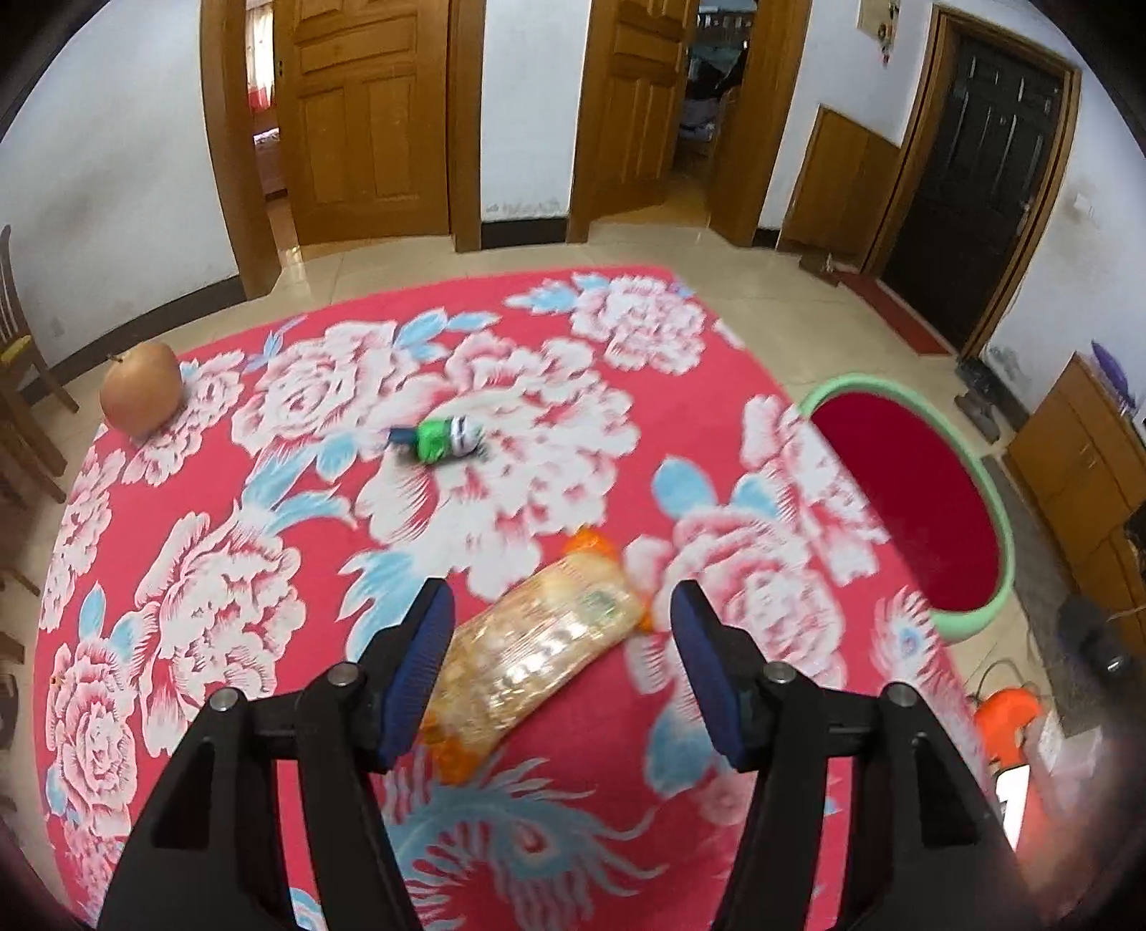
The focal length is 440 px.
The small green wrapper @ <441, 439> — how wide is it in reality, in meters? 0.022 meters
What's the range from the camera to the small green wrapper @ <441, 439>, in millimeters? 203 millimeters
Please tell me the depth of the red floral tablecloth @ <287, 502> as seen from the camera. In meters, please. 0.194 meters
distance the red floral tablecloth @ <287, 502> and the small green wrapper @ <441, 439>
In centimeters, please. 9.0 centimeters
